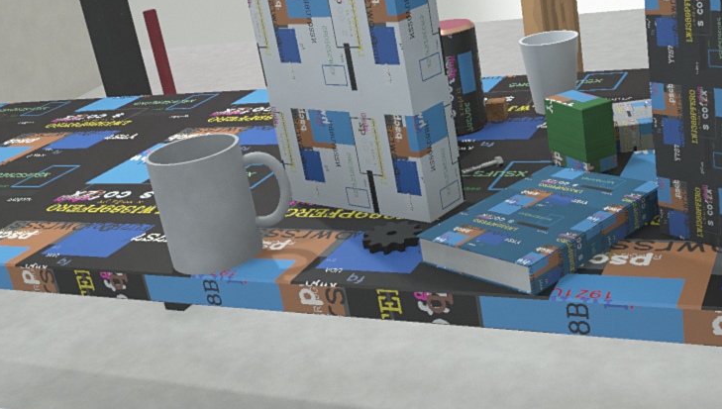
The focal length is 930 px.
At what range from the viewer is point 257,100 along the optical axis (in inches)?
54.51

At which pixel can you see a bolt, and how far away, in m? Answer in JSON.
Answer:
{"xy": [485, 165], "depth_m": 0.921}

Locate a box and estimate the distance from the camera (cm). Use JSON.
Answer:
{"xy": [580, 132], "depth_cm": 84.9}

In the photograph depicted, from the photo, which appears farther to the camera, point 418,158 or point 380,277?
point 418,158

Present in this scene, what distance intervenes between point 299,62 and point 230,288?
21.9cm

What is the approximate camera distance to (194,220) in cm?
78.8

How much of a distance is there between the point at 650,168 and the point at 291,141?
340mm

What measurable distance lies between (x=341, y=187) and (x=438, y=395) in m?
1.110

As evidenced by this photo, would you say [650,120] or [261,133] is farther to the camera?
[261,133]

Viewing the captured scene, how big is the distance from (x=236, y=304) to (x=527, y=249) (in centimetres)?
26.2

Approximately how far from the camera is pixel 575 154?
0.868m

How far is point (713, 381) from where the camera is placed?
5.837ft

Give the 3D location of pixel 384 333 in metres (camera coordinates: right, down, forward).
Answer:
(0.056, 0.303, 2.186)

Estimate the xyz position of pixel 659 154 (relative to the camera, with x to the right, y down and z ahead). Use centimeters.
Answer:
(22.4, -3.7, 69.5)

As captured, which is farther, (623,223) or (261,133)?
(261,133)

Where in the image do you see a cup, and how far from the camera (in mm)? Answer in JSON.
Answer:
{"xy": [550, 63], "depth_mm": 1032}

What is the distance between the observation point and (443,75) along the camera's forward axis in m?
0.812

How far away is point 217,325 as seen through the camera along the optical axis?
2381 mm

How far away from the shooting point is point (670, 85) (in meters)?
0.665

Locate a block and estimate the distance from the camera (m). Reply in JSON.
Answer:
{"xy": [496, 109], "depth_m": 1.071}

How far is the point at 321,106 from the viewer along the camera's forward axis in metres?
0.860
